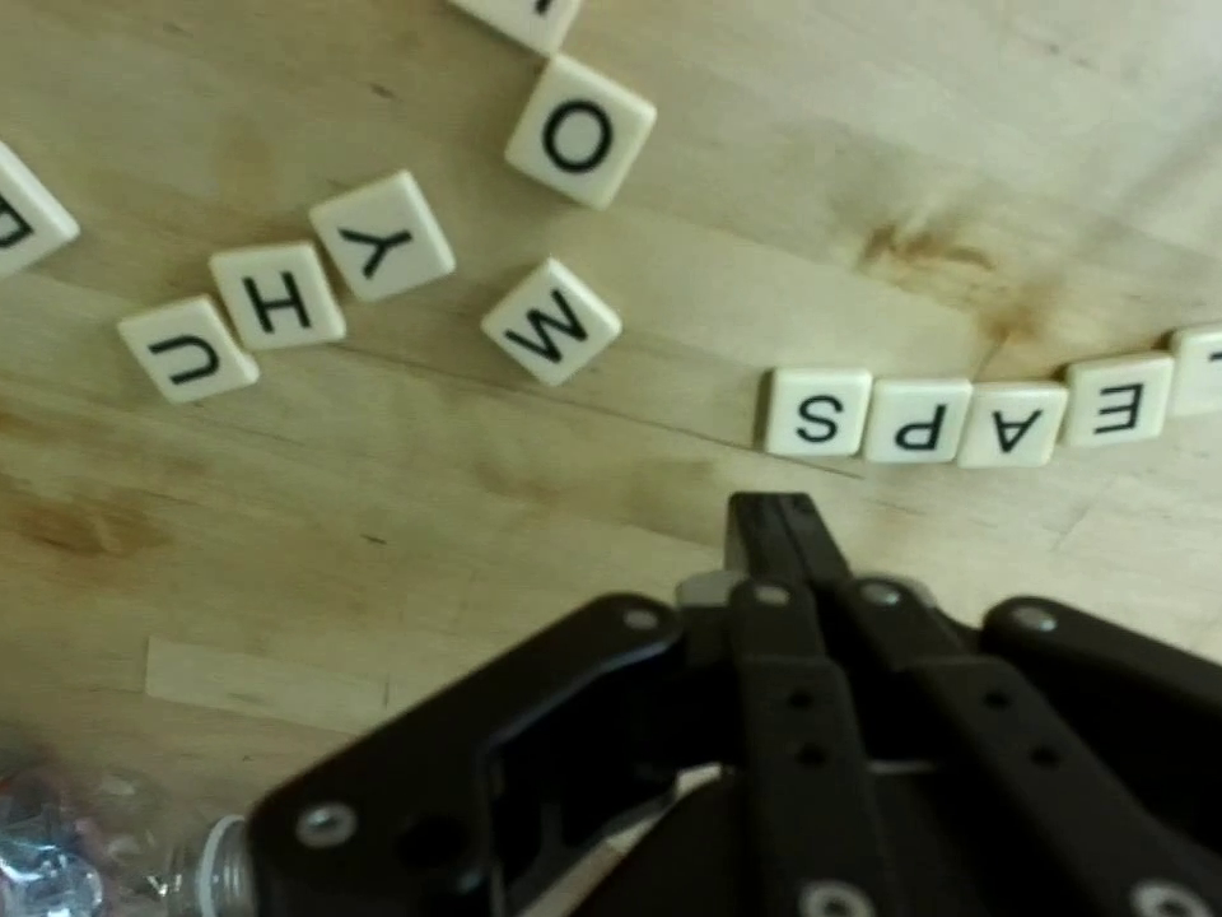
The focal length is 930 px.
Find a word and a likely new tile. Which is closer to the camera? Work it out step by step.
Word: pixel (915, 422), depth: about 18.3 cm
Likely new tile: pixel (587, 119), depth: about 14.6 cm
Comparison: 14.6 < 18.3
Closer to the camera: likely new tile
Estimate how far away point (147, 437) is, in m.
0.19
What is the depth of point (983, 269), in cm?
16.7
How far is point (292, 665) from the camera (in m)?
0.23
